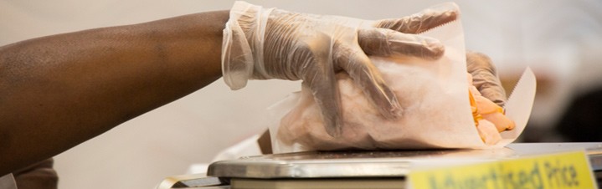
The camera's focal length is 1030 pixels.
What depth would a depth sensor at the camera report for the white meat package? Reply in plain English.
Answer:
That's 103.1 centimeters.
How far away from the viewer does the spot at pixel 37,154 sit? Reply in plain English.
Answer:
Somewhere near 106.6 centimeters.
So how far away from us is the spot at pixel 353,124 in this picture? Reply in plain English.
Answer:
About 105.5 centimeters.
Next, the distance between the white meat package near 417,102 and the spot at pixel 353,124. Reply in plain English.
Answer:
That's roughly 7.1 centimeters.
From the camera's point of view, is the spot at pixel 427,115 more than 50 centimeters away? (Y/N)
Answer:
Y.
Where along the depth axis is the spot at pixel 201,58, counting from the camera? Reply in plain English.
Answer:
Approximately 112.1 centimeters.
